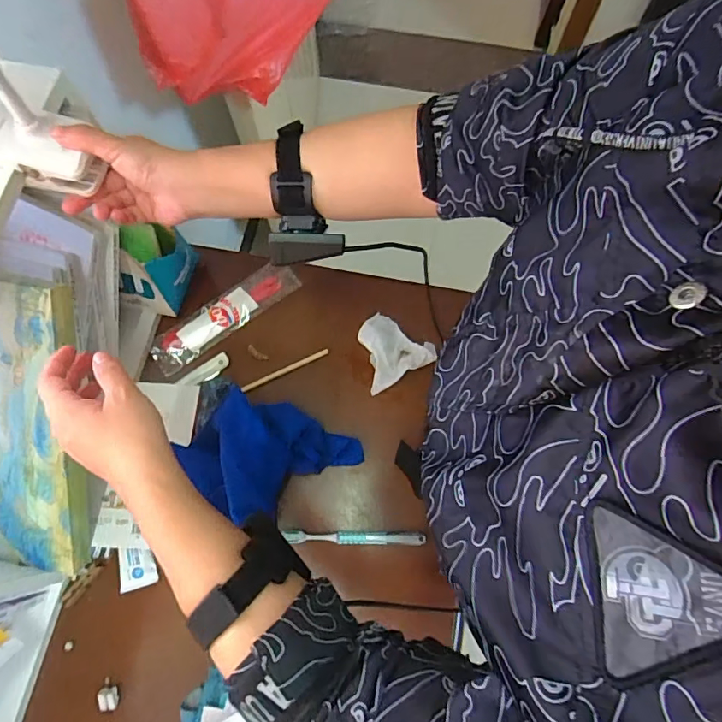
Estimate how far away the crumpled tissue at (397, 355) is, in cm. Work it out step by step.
Edges: (370, 390), (436, 352)
Real span parallel to the image plane ≈ 11.0 cm
Span in the image = √((436 − 370)² + (390 − 352)²) = 76 px
Focal length ≈ 480 px
Depth = focal length × real span ÷ span in the image = 480 × 11.0 ÷ 76 = 69.5 cm
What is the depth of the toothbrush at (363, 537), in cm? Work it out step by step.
Edges: (284, 536), (427, 539)
Real span parallel to the image plane ≈ 18.5 cm
Span in the image = √((427 − 284)² + (539 − 536)²) = 143 px
Depth = focal length × real span ÷ span in the image = 480 × 18.5 ÷ 143 = 62.1 cm
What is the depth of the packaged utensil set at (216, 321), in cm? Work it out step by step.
Edges: (156, 363), (291, 268)
Real span parallel to the image plane ≈ 24.4 cm
Span in the image = √((291 − 156)² + (363 − 268)²) = 165 px
Depth = focal length × real span ÷ span in the image = 480 × 24.4 ÷ 165 = 71.0 cm
